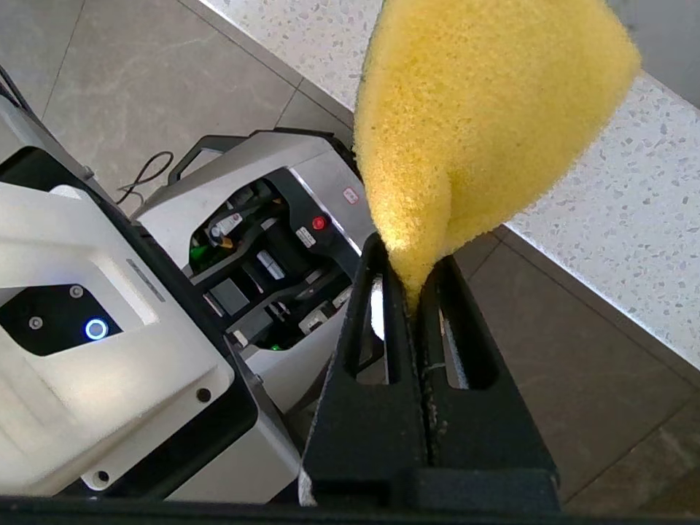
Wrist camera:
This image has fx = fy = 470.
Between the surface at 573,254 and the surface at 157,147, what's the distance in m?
approximately 1.618 meters

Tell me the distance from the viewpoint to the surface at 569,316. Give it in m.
approximately 1.266 meters

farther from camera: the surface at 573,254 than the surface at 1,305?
no

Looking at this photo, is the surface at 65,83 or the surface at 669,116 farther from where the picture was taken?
the surface at 65,83

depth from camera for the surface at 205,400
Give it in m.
approximately 0.379 meters

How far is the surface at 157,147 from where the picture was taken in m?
approximately 1.620 meters

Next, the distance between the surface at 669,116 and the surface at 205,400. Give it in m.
approximately 0.368 meters

